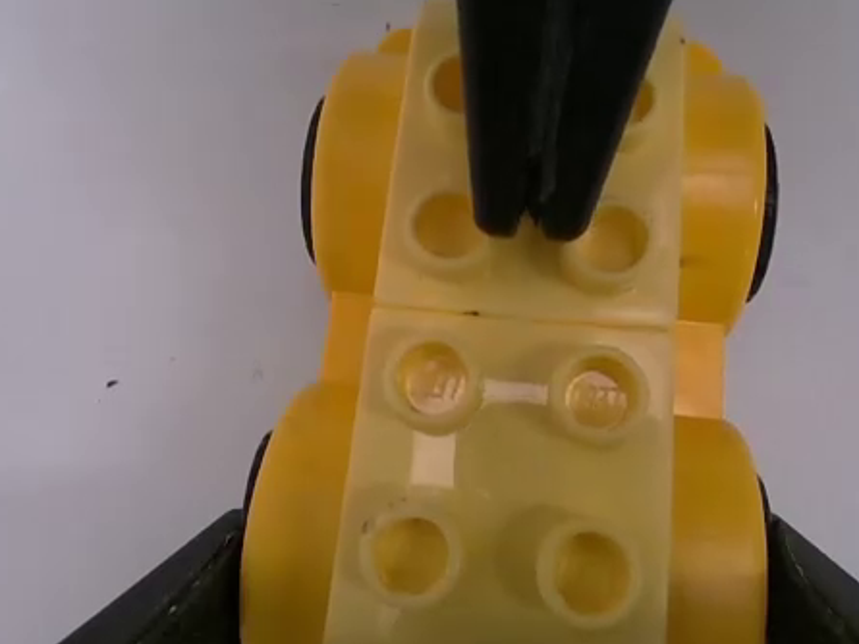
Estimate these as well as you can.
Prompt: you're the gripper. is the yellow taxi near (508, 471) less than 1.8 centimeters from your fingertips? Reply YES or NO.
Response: NO

